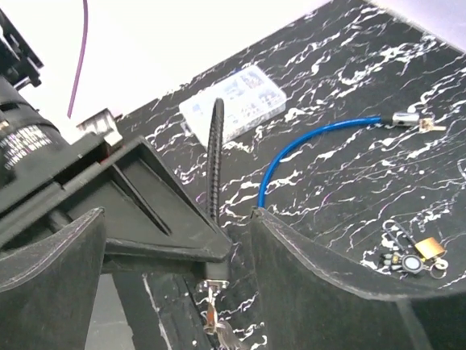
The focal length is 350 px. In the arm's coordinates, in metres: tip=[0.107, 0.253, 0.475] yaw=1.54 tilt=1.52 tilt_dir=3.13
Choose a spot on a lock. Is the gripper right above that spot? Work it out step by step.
Lock: pixel (216, 264)
Where the gripper would land: (203, 256)
Error right in the picture ~ 0.004 m
Error up in the picture ~ -0.002 m
Picture right, in the arm's axes = (cos(yaw), sin(yaw)) = (cos(1.54), sin(1.54)) = (0.031, 1.000)
Picture up, in the arm's axes = (-sin(yaw), cos(yaw)) = (-1.000, 0.031)
Move = error right * picture right + error up * picture up = 0.004 * (0.031, 1.000) + (-0.002) * (-1.000, 0.031) = (0.002, 0.004) m
Target = tip + move = (0.107, 0.253) + (0.002, 0.004) = (0.109, 0.257) m
Length of the move = sqrt(0.002**2 + 0.004**2) = 0.004 m
Lined up (within 0.02 m)? 0.004 < 0.02, so yes
